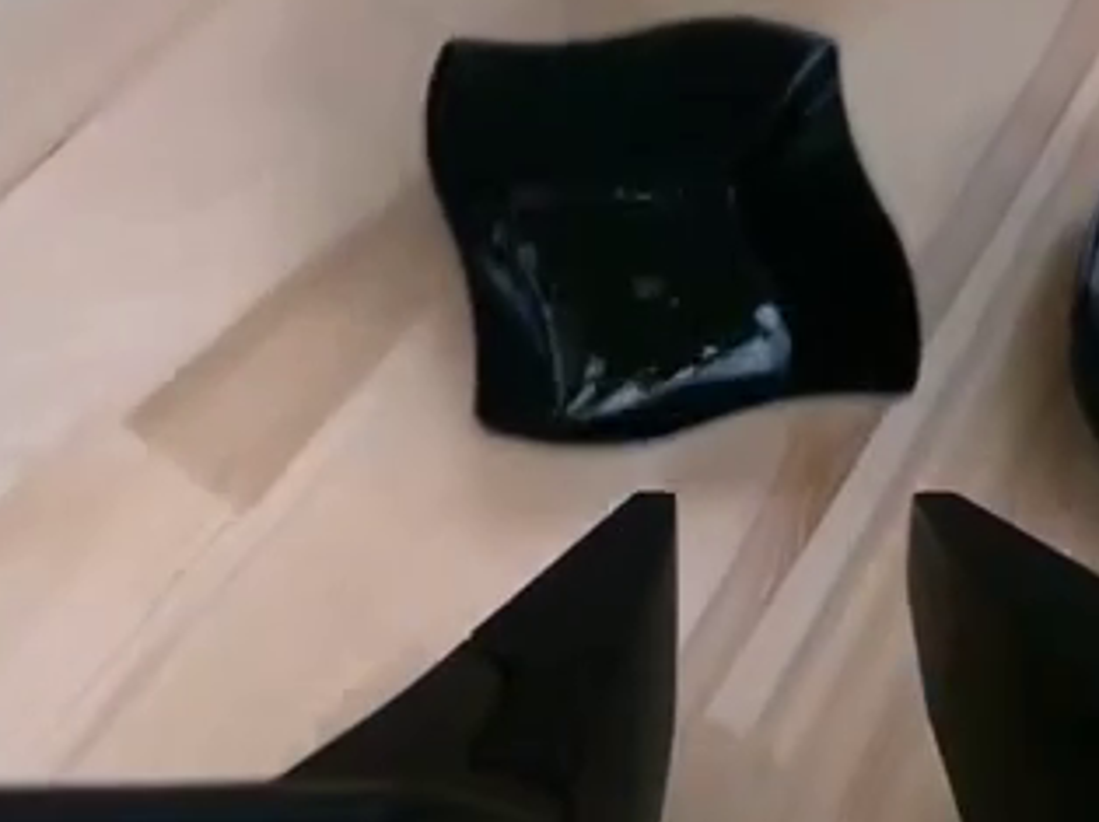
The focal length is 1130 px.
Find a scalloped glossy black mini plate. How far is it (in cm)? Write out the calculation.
Location: (673, 236)
Endpoints: (460, 254), (870, 183)
Span in the image = √((870 − 460)² + (254 − 183)²) = 416 px
Physical span ≈ 8.5 cm
Distance from the camera = focal length × physical span / span in the image = 1130 × 8.5 / 416 = 23.1 cm
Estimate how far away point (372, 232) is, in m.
0.245
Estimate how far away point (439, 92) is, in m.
0.222
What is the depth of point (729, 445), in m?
0.242
